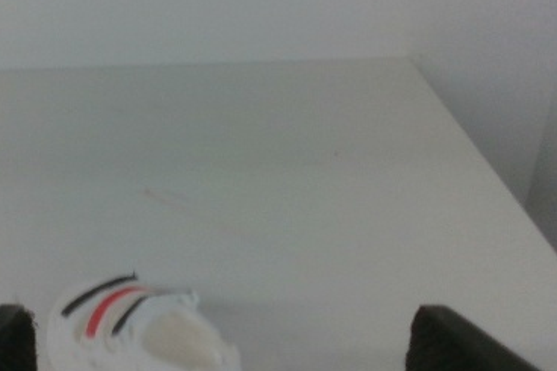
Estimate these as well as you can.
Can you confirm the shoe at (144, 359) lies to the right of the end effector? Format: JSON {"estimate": false}
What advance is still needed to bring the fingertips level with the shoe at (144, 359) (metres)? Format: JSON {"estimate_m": 0.122}
